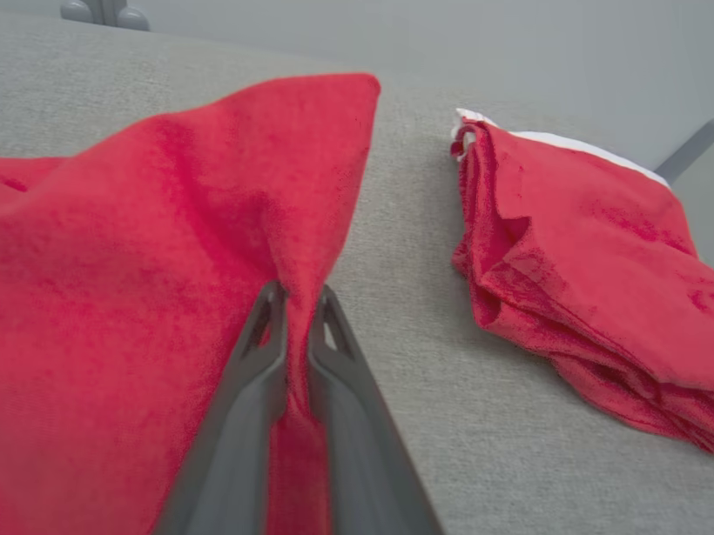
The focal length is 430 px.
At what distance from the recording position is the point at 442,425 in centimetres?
18.3

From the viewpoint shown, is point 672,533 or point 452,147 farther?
point 452,147

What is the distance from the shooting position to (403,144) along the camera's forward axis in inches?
10.98

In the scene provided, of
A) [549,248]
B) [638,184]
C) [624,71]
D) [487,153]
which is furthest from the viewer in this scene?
[624,71]

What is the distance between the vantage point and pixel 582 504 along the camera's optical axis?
187mm

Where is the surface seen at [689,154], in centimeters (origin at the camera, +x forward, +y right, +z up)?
(82.3, 56.8, 19.6)

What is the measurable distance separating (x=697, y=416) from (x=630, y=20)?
24.26 inches

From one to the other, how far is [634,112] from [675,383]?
704 mm

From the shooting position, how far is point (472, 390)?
19.7 centimetres

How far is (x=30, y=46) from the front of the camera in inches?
9.44

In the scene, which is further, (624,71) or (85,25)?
(624,71)

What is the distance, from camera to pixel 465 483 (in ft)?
0.572

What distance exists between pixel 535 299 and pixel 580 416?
6.8 centimetres

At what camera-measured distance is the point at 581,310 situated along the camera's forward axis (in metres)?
0.179

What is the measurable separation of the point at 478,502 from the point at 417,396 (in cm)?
4.3

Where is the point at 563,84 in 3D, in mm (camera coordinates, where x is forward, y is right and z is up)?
(688, 305, 273)

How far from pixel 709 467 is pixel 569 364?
0.093 metres

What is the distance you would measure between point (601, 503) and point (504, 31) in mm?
596

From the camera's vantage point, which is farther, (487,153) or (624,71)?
(624,71)

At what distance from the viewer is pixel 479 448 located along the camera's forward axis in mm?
184

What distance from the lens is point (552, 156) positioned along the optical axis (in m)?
0.249

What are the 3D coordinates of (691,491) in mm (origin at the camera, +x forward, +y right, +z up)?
(210, 146, -98)

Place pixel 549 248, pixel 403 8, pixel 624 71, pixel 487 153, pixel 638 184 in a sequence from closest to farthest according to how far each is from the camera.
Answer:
pixel 549 248, pixel 487 153, pixel 638 184, pixel 403 8, pixel 624 71
